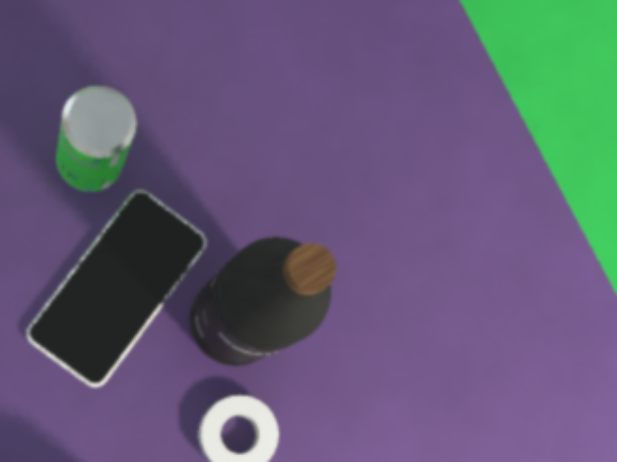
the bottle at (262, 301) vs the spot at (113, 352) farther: The spot at (113, 352).
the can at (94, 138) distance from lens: 100.3 centimeters.
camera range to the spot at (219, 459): 109.7 centimeters.
